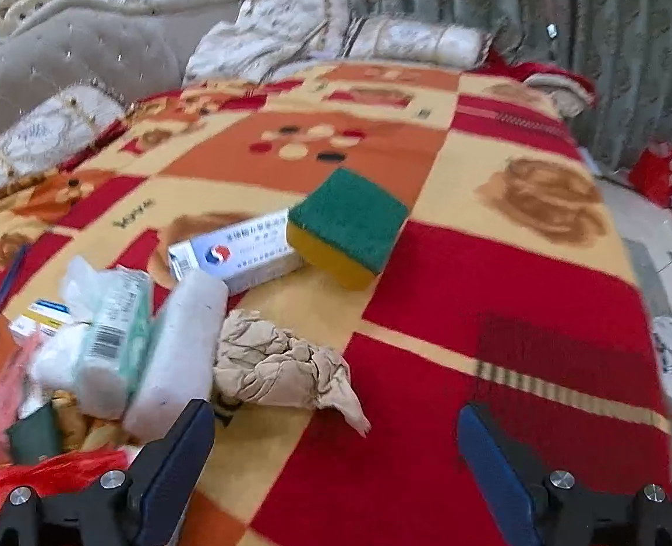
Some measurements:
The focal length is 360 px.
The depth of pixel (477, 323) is 0.219 m.
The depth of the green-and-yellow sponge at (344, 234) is 0.224 m.
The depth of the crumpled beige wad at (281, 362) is 0.157 m.
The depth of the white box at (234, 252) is 0.247 m.
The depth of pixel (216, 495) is 0.141 m.
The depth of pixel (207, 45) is 1.465 m.
